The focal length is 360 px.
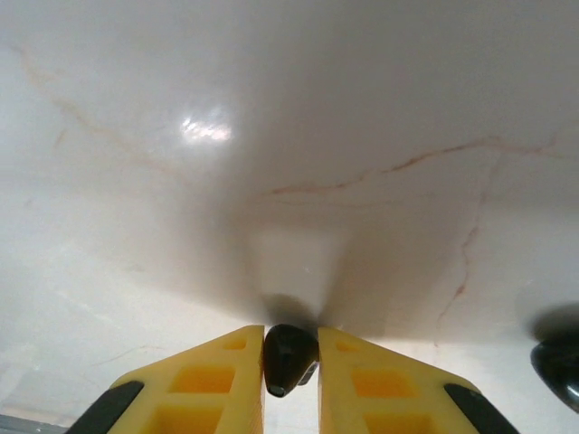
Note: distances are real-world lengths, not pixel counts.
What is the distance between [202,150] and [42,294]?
0.087m

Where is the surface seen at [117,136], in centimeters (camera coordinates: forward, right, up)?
(6.2, -3.0, 1.4)

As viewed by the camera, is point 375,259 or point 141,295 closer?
point 375,259

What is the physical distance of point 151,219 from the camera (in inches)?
3.00

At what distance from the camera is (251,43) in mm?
48

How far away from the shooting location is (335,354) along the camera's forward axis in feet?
0.243

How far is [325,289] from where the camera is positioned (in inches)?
3.25

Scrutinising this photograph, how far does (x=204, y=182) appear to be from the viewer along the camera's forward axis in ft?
0.218

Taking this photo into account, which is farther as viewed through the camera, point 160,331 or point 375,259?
point 160,331

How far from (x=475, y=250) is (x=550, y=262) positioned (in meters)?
0.014

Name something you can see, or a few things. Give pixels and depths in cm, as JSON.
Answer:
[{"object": "worktop", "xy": [271, 136], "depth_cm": 5.7}, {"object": "shiny black earbud", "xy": [288, 354], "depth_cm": 8.4}]

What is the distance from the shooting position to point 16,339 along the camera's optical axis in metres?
0.141

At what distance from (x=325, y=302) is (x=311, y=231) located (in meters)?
0.024

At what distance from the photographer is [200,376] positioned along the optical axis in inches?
2.78

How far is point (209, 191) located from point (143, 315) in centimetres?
6.1

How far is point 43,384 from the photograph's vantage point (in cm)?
18.1

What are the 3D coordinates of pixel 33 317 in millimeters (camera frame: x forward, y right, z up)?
(124, -90, -36)

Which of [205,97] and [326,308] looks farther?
[326,308]
